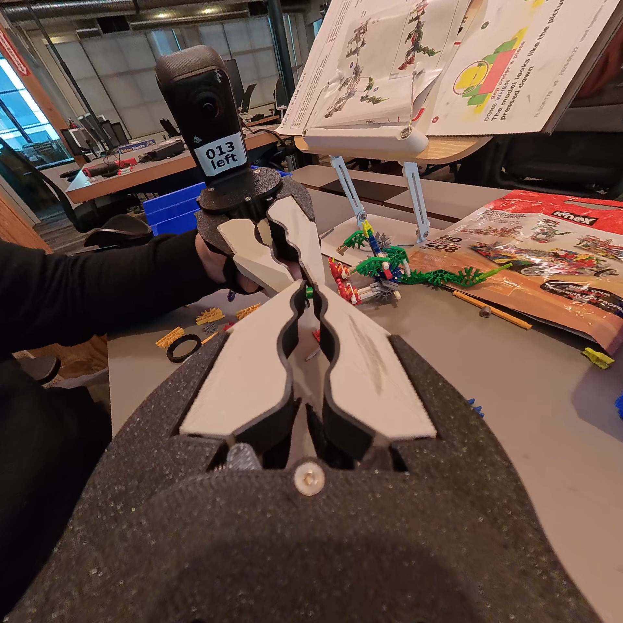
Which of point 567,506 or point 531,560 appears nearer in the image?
point 531,560

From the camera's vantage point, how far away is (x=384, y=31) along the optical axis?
1.065 feet

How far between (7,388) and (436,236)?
1.887ft

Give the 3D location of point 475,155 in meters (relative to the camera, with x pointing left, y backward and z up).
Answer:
(-1.180, -1.880, 1.122)

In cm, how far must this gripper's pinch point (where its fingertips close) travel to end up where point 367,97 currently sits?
32.3

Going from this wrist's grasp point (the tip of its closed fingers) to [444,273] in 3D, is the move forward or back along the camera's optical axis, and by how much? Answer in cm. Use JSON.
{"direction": "forward", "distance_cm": 18.8}

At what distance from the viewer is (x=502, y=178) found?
1.256 m

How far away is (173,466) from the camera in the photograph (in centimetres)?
5.7

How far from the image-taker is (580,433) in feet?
0.644

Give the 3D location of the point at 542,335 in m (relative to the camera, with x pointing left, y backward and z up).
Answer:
(-0.234, -0.265, -0.024)

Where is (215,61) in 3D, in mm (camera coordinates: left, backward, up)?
(61, -166, 159)

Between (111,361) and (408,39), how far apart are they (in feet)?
1.790

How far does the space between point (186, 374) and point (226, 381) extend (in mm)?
13

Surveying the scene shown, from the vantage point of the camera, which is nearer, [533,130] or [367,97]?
[533,130]

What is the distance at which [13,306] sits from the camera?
12.52 inches

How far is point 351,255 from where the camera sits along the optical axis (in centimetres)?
44.6

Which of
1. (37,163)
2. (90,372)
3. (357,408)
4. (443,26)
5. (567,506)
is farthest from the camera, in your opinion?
(37,163)

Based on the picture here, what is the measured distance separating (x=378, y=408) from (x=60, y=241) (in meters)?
4.983

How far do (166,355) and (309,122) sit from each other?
41.2cm

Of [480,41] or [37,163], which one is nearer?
[480,41]

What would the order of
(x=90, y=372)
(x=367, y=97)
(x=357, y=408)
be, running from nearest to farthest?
1. (x=357, y=408)
2. (x=367, y=97)
3. (x=90, y=372)

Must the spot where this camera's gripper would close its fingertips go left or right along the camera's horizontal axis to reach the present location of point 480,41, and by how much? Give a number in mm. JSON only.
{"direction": "right", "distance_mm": 161}

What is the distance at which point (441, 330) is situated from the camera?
294 millimetres

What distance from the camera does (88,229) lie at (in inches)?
80.12

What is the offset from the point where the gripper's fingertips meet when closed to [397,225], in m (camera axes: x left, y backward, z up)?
(-0.162, -0.340, 0.146)

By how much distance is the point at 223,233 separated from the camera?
0.640 feet

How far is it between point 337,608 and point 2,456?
13.04 inches
